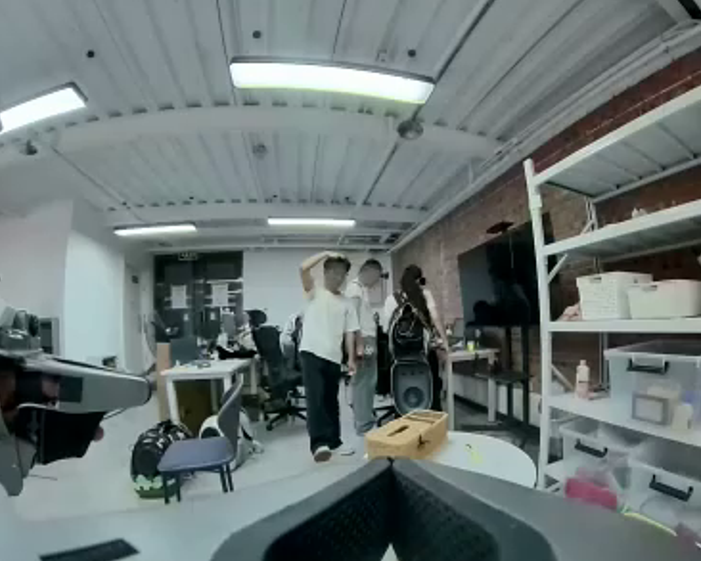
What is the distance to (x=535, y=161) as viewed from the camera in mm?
2199

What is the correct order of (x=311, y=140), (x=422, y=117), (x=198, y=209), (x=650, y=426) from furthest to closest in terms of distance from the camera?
(x=198, y=209), (x=311, y=140), (x=422, y=117), (x=650, y=426)

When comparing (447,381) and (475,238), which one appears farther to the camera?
(475,238)

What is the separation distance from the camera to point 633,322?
33.29 inches

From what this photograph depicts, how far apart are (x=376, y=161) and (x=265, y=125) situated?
143.4 cm

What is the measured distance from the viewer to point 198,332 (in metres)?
5.699

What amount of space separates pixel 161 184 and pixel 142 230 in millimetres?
728

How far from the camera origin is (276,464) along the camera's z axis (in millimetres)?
2057

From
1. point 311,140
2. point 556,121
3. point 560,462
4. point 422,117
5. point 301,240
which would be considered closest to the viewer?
point 560,462

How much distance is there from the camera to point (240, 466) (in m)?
2.017

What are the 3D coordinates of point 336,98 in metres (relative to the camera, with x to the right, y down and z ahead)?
(-0.156, -1.542, 2.341)

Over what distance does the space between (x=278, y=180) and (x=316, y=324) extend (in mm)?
2355

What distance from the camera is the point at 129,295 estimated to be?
16.214 feet

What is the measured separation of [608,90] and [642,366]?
6.113 feet

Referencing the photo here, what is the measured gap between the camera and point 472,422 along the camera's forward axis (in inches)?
100.97

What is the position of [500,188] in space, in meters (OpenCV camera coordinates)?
(1.495, -0.984, 2.704)

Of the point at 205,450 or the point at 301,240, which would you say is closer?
the point at 205,450

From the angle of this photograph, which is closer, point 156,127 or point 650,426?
point 650,426

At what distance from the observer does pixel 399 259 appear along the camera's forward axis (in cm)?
568.6

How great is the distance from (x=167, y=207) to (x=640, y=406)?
5506 mm

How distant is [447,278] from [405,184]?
142.5cm

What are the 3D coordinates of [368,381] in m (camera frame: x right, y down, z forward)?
(0.156, 0.946, 2.600)

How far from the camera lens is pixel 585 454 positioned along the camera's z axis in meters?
0.975
